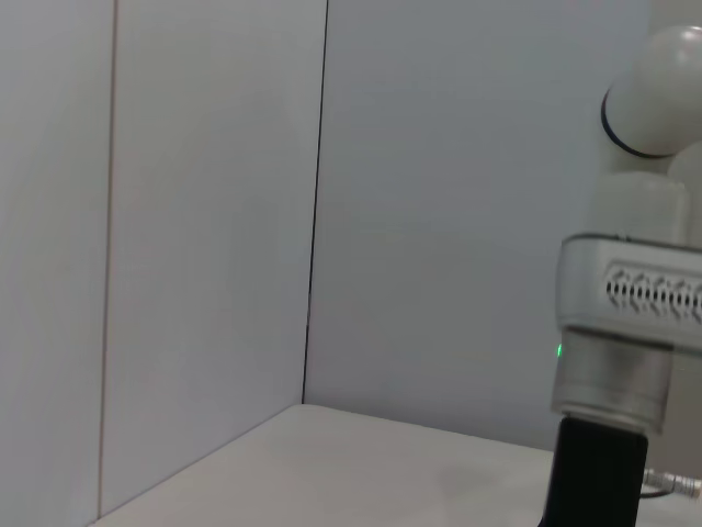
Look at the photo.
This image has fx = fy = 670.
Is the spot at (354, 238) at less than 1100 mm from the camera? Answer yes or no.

yes

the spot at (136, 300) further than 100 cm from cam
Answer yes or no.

no

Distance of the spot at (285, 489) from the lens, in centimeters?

62.8

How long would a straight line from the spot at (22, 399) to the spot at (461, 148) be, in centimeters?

54.9

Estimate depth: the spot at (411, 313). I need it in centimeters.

82.8

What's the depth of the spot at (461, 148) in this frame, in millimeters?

800

